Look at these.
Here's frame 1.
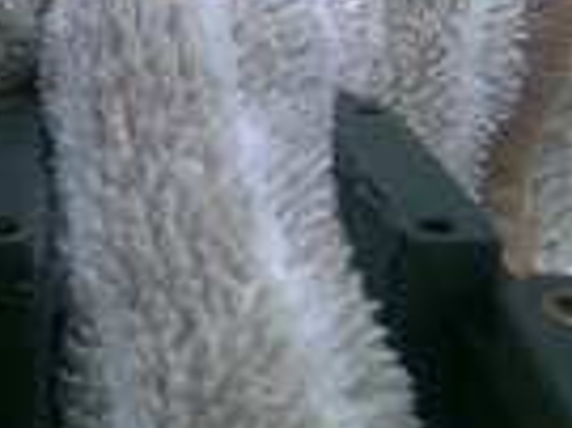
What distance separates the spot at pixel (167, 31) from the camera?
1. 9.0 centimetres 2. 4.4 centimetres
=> 1.
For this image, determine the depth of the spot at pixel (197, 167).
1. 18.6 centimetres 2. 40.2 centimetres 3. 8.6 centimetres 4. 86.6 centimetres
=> 3.
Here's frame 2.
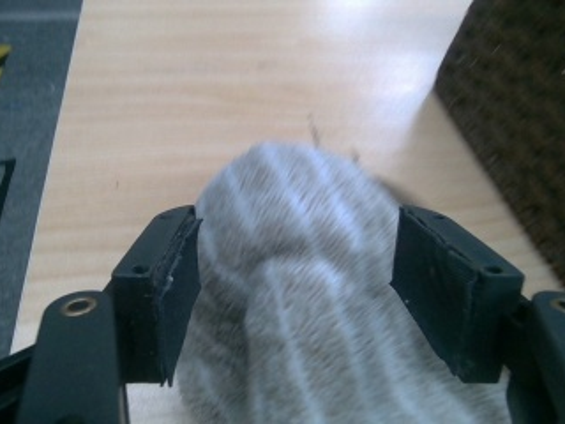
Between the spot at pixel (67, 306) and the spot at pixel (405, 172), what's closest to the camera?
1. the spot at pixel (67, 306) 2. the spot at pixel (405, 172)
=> 1.
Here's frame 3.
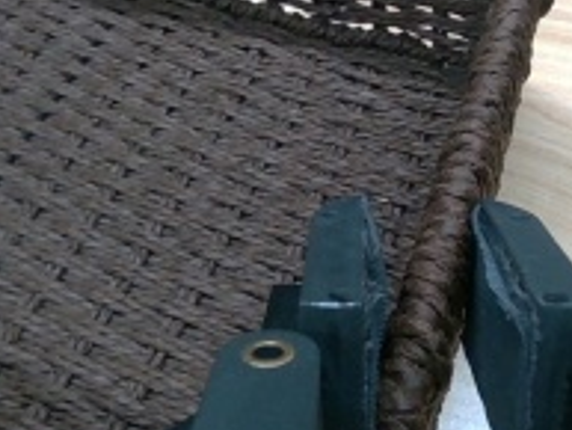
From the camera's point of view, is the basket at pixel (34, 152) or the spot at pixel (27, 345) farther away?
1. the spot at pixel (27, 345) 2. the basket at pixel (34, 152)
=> 2.
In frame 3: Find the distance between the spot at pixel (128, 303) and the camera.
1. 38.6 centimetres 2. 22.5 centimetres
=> 2.
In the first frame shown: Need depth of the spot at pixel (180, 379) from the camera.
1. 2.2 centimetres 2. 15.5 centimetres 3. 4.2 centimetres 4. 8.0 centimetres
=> 4.
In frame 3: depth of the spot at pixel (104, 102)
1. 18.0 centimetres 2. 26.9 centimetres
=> 2.
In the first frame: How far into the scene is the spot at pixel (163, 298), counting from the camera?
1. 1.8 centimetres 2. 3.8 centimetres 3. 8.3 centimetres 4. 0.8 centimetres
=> 3.
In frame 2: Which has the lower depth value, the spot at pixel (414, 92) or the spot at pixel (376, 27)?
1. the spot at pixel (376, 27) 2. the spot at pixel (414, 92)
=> 2.
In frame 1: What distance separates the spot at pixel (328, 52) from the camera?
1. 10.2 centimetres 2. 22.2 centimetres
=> 1.
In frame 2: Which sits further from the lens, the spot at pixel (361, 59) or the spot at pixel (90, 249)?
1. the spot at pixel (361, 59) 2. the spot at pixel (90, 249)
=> 1.
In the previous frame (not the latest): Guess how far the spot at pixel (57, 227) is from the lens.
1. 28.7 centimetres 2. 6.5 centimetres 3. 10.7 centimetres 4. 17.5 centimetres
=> 4.
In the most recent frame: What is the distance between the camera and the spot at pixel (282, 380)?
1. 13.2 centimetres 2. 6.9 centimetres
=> 2.
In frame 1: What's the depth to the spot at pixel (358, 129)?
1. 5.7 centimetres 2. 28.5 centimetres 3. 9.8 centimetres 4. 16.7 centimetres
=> 3.
